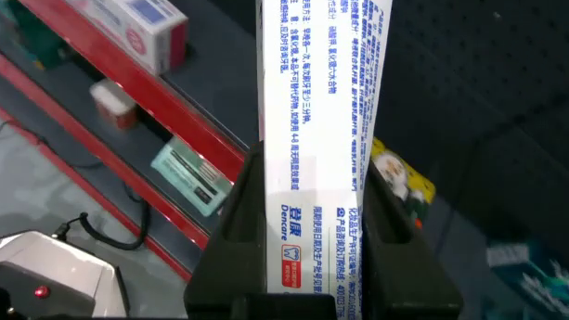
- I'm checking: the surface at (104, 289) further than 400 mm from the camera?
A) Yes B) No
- A
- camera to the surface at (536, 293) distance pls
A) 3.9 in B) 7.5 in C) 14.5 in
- C
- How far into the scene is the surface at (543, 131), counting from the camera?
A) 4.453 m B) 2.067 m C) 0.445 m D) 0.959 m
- C
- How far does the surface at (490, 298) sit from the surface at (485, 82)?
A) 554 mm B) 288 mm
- B
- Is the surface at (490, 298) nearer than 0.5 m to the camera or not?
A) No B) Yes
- B
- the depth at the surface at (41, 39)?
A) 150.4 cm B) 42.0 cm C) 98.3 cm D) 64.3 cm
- D
